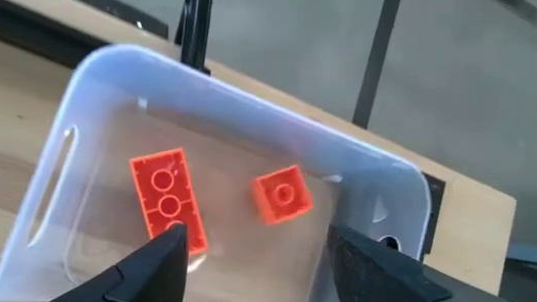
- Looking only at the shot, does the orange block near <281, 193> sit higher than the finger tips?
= yes
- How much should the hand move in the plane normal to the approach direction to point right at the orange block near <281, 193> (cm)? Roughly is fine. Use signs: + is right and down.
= 2, 3
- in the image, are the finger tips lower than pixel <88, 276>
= no
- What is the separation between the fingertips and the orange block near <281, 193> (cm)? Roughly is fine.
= 12
